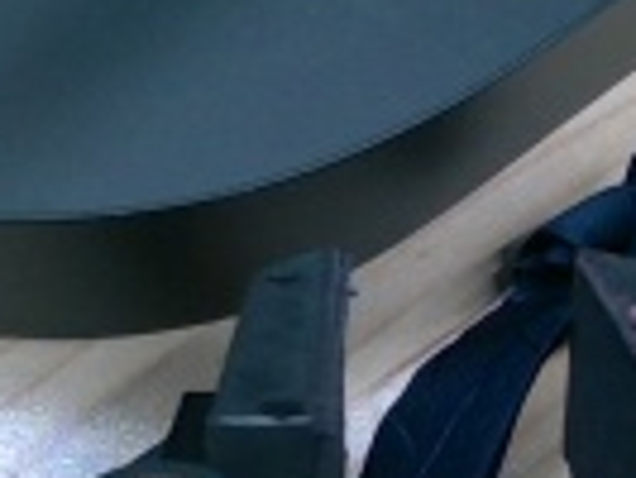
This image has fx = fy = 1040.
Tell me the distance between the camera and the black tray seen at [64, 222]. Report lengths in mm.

104 mm.

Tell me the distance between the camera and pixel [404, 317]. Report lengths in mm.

132 mm.

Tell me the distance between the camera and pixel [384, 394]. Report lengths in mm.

127 mm.

